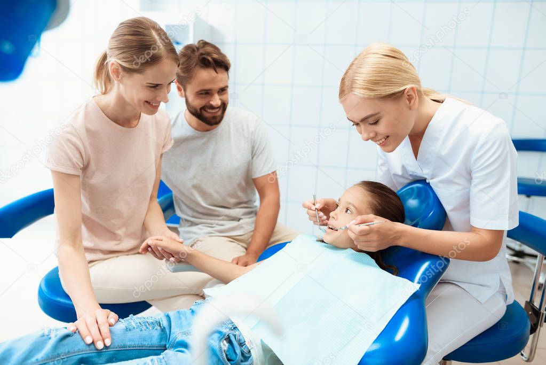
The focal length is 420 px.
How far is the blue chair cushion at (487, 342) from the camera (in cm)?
109.1
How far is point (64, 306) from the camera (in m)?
1.268
